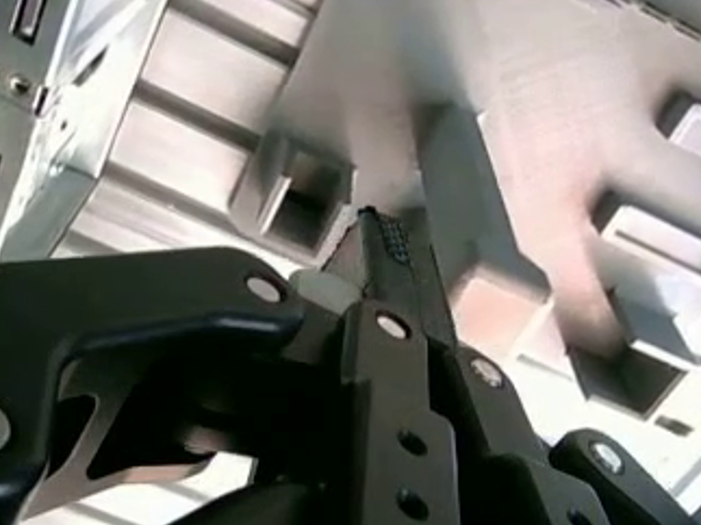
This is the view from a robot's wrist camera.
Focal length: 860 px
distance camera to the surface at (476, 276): 230 mm.
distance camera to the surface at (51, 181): 340 mm.
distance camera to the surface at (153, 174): 374 mm.
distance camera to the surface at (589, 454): 118 mm.
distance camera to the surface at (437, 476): 93 mm.
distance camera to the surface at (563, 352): 410 mm.
